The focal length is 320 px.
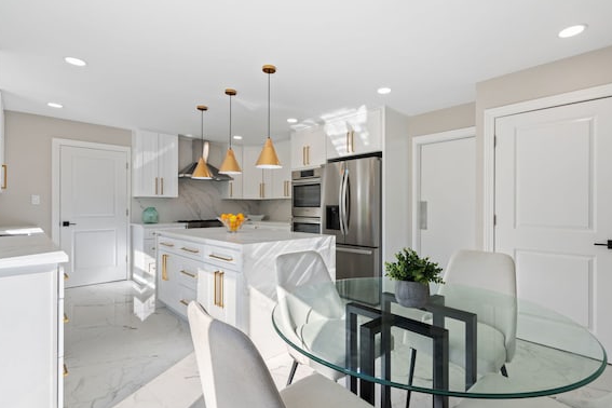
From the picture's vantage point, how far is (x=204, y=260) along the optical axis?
2.69 m

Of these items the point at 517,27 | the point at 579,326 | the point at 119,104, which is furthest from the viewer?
the point at 119,104

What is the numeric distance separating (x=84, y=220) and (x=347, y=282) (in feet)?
13.0

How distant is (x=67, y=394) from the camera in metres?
1.96

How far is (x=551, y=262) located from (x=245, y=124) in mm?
3679

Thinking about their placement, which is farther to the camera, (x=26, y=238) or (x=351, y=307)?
(x=26, y=238)

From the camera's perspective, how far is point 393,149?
3744 millimetres

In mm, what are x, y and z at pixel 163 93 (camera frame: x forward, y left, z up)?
(3236, 1414, 1101)

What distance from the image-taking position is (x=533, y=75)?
2.56m

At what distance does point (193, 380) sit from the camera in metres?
2.12

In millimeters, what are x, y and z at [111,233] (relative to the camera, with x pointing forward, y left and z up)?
(4614, 2725, -414)

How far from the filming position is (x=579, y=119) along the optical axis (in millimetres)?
2356

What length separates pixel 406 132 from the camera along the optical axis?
3.99 metres

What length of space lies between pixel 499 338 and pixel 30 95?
442 centimetres

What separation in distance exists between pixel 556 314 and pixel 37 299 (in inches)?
90.7

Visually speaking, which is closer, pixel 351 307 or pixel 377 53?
pixel 351 307

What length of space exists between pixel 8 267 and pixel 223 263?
50.7 inches

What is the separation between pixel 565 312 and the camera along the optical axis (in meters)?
2.43

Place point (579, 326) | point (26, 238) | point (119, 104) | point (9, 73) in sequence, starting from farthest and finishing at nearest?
point (119, 104) > point (9, 73) > point (26, 238) > point (579, 326)

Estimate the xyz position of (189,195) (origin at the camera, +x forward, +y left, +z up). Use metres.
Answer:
(5.50, 1.96, 0.14)

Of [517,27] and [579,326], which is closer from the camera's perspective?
[579,326]

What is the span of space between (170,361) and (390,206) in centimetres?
261

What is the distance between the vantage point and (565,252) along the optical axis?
2436 millimetres
